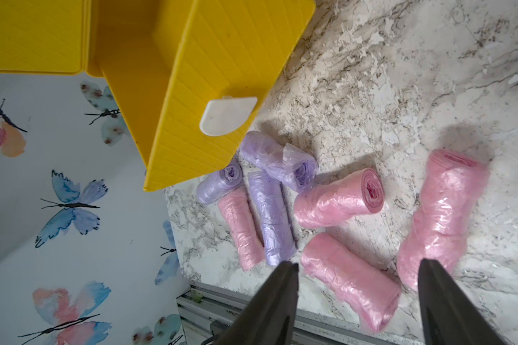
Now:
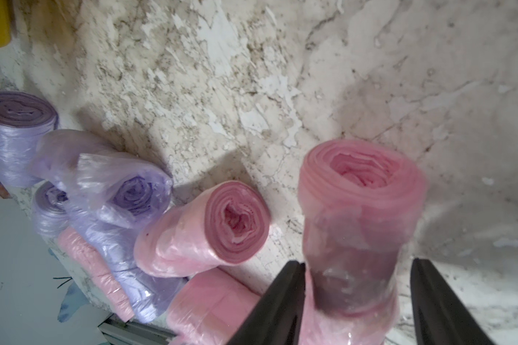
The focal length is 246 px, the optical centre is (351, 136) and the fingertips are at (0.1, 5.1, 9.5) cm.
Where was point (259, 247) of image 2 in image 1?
[379, 210]
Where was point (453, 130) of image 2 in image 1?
[505, 151]
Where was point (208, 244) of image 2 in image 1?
[361, 196]
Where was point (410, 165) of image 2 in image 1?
[482, 166]
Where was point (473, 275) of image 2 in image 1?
[512, 236]
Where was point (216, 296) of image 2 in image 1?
[333, 248]
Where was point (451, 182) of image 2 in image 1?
[502, 178]
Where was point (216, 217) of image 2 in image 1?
[364, 184]
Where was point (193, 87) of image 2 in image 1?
[356, 116]
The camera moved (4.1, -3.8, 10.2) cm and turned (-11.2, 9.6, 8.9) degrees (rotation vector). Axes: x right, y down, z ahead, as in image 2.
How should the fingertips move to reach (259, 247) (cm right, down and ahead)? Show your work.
In image 1: (379, 210)
Lens distortion: small
Corrected for the turn = (379, 210) rotated by (11.2, -9.6, -8.9) degrees = (344, 158)
Shift in y = 158 − 247 = -89 px
Pixels from centre = 158 − 136 = 22 px
Depth = (focal length × move down − pixels from centre × move ahead) / shift = (246 × (-3.8) − 22 × 10.2) / (-89) = (-934.8 − 224.4) / (-89) = -1159.2 / (-89) = 13.0 cm
Right of the camera ≈ -4.8 cm
Down from the camera ≈ 5.5 cm
From the fingertips = (right, down, depth) − fingertips = (-4.8, 5.5, 13.0) − (0.1, 5.1, 9.5) = (-4.9, 0.4, 3.5) cm
If I closed now, would that point be between the fingertips? no
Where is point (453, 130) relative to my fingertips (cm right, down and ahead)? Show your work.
In image 1: (505, 151)
Lens distortion: small, but non-square pixels can throw off triangulation
Depth ≈ 8.1 cm
Right of the camera = (x − centre x) × depth / focal length = (453 − 351) × 8.1 / 246 = 3.4 cm
Down from the camera = (y − centre y) × depth / focal length = (130 − 136) × 8.1 / 246 = -0.2 cm
From the fingertips = (right, down, depth) − fingertips = (3.4, -0.2, 8.1) − (0.1, 5.1, 9.5) = (3.3, -5.3, -1.4) cm
If I closed now, would that point be between the fingertips? no
